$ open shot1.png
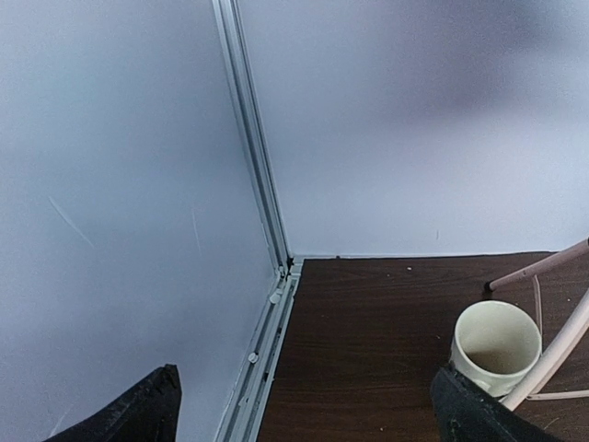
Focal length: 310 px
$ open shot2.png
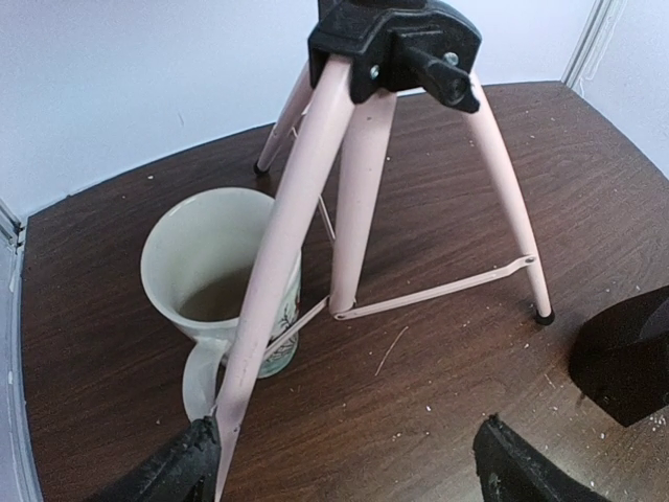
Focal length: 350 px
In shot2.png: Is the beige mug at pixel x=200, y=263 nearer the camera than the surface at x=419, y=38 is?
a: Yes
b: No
b
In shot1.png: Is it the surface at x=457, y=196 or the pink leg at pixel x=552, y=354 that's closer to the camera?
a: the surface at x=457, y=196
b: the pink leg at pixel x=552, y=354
b
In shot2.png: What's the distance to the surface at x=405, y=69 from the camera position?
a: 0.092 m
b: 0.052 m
a
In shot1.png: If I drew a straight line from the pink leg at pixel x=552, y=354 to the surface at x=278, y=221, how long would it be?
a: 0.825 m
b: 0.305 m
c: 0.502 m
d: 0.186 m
c
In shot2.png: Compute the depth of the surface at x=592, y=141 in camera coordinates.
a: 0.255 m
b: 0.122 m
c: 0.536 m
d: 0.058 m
c
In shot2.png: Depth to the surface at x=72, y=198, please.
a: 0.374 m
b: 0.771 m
a
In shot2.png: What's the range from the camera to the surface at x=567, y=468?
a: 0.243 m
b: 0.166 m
a
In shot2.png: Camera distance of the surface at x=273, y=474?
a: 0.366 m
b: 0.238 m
b
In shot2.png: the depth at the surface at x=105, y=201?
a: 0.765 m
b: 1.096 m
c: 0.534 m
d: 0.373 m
d
